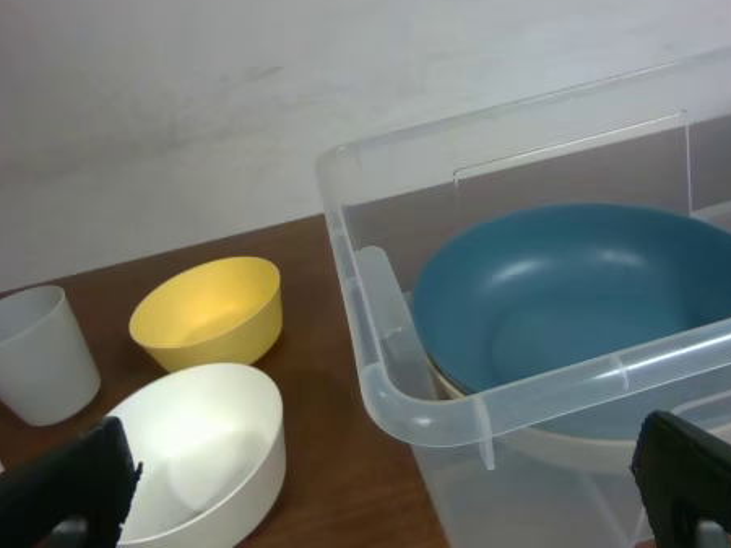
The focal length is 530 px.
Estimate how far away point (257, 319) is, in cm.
38.4
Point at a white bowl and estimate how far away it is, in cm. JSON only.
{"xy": [202, 418], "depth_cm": 33.9}
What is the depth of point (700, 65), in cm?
38.7
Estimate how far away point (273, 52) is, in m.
0.550
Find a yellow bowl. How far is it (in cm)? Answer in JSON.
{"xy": [210, 317], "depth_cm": 44.6}
